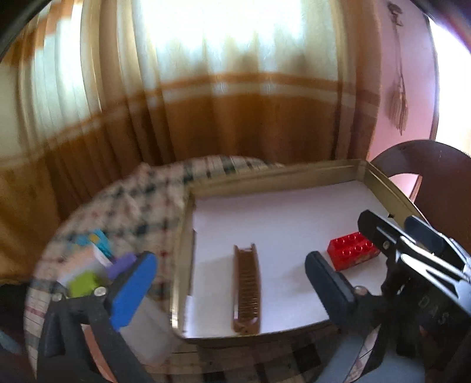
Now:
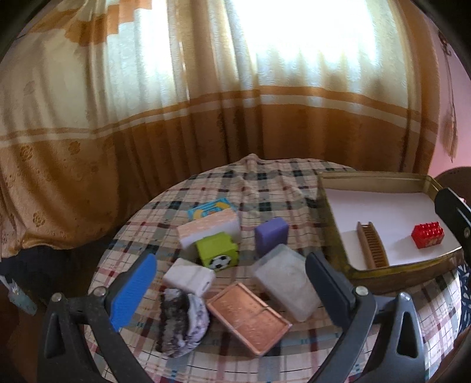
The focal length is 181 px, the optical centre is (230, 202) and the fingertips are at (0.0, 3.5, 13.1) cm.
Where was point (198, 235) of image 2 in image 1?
[68, 275]
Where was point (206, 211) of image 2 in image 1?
[81, 245]
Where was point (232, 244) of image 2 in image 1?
[91, 284]
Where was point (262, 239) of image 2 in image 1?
[109, 279]
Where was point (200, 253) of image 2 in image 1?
[71, 294]
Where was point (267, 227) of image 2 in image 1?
[118, 264]
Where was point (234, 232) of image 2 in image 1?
[97, 269]
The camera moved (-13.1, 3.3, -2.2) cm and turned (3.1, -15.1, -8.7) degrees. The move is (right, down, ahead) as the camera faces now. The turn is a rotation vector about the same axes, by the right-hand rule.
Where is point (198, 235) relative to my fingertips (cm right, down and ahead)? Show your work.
Match in image 1: (68, 275)
Lens distortion: too large to triangulate
Depth ≈ 20.8 cm
Right of the camera = (x - centre x) * depth / focal length = (198 - 230) * 20.8 / 181 = -3.7 cm
Down from the camera = (y - centre y) * depth / focal length = (235 - 202) * 20.8 / 181 = 3.8 cm
From the fingertips = (right, down, depth) - fingertips = (-3.7, 3.8, 20.8) - (0.0, 3.5, 13.1) = (-3.7, 0.3, 7.7) cm
Between the fingers? no
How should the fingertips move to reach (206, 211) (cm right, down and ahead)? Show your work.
Match in image 1: (81, 245)
Lens distortion: too large to triangulate
Depth ≈ 25.6 cm
Right of the camera = (x - centre x) * depth / focal length = (206 - 230) * 25.6 / 181 = -3.4 cm
Down from the camera = (y - centre y) * depth / focal length = (211 - 202) * 25.6 / 181 = 1.3 cm
From the fingertips = (right, down, depth) - fingertips = (-3.4, 1.3, 25.6) - (0.0, 3.5, 13.1) = (-3.4, -2.2, 12.5) cm
Between the fingers? no
